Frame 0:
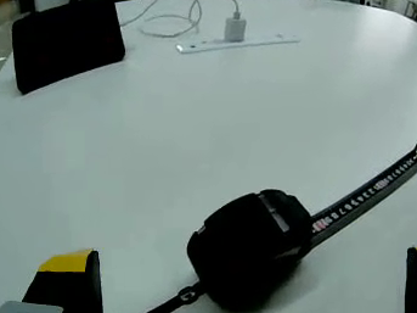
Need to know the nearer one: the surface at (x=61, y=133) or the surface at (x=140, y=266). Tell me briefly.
The surface at (x=140, y=266), I think.
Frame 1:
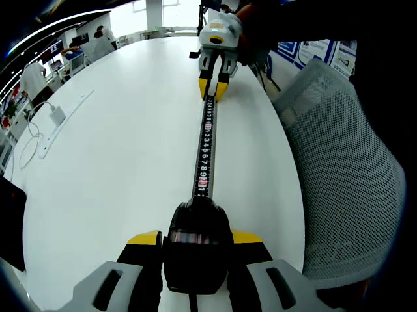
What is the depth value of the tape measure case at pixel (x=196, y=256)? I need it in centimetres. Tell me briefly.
Roughly 6.9 cm.
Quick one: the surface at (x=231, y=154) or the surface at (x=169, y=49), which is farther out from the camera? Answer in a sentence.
The surface at (x=169, y=49) is the more distant one.
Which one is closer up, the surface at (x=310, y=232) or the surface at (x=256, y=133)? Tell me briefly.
The surface at (x=310, y=232), it seems.
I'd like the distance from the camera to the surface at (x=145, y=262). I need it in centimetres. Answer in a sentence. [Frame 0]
Its depth is about 20.9 cm.
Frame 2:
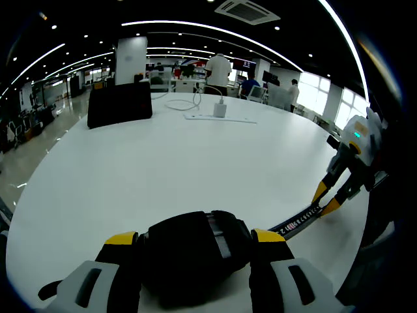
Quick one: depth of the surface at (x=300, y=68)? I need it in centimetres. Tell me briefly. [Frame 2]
About 354.5 cm from the camera.
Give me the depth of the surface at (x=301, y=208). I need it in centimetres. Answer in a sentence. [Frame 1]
It's 17.5 cm away.
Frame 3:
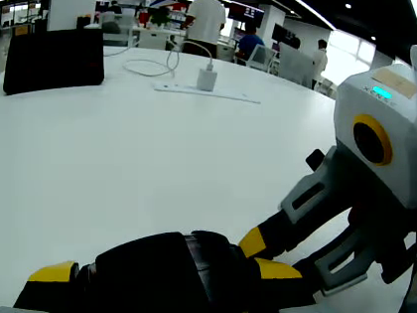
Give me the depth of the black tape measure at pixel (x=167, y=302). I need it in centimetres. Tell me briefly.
Roughly 5.7 cm.
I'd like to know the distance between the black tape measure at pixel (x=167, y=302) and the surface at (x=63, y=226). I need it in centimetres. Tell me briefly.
About 13.2 cm.
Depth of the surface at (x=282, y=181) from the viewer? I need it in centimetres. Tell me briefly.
Around 28.8 cm.
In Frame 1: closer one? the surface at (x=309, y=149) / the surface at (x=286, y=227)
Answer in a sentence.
The closer one is the surface at (x=286, y=227).
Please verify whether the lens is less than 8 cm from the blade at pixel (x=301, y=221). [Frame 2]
No
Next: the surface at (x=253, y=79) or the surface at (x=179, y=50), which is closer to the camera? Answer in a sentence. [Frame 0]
The surface at (x=253, y=79) is in front.
